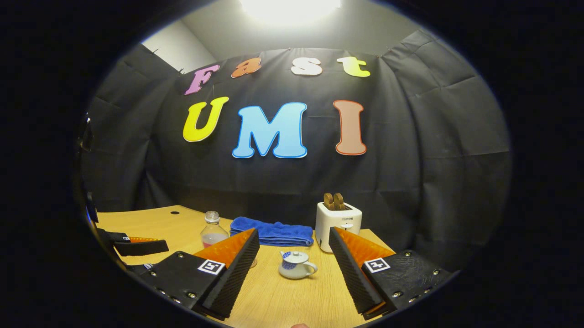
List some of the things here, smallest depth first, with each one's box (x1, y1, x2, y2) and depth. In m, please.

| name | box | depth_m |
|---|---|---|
| clear plastic bottle | [200, 211, 229, 248] | 0.216 |
| white and blue teapot | [279, 251, 318, 279] | 0.259 |
| white toaster | [315, 202, 362, 253] | 0.380 |
| blue towel | [230, 217, 313, 246] | 0.494 |
| colorful letter sign | [333, 100, 366, 155] | 0.629 |
| colorful letter sign | [232, 102, 307, 158] | 0.644 |
| colorful letter sign | [183, 97, 229, 142] | 0.649 |
| colorful letter sign | [337, 56, 370, 77] | 0.685 |
| colorful letter sign | [291, 57, 323, 76] | 0.716 |
| colorful letter sign | [185, 64, 219, 95] | 0.717 |
| colorful letter sign | [231, 57, 261, 78] | 0.739 |

